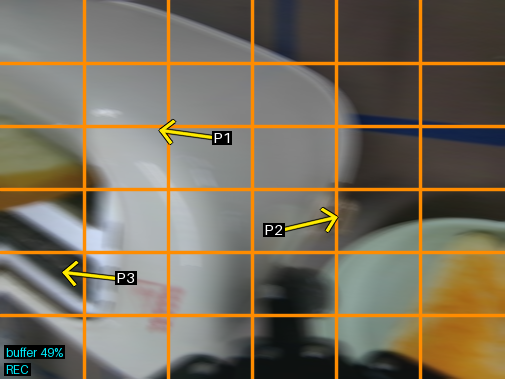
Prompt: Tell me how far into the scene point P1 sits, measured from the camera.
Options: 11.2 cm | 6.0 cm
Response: 11.2 cm

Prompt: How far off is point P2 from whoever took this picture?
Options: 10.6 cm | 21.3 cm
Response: 21.3 cm

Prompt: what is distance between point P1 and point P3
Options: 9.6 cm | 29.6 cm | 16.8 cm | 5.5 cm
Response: 9.6 cm

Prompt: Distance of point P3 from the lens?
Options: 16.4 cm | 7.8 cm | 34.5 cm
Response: 16.4 cm

